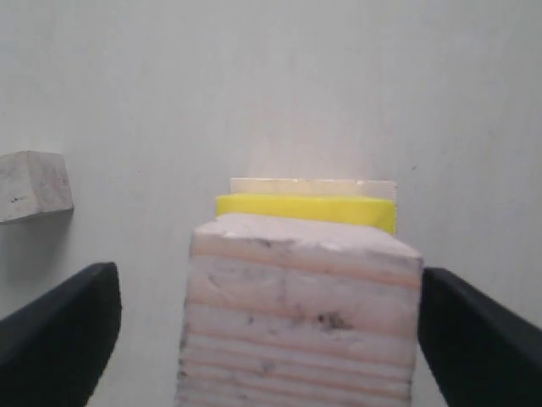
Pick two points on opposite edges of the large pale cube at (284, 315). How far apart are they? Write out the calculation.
True size ≈ 4.9 cm
Edges: (185, 307), (415, 326)
Apparent size = sqrt((415 - 185)^2 + (326 - 307)^2) = 231 px
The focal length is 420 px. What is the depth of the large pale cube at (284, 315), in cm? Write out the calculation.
Distance from the camera = focal length * true size / apparent size = 420 * 4.9 / 231 = 8.9 cm
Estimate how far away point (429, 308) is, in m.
0.113
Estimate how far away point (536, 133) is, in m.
0.270
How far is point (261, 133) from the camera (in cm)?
27.8
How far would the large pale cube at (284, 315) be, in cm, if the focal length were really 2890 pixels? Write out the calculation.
Distance from the camera = focal length * true size / apparent size = 2890 * 4.9 / 231 = 61.3 cm
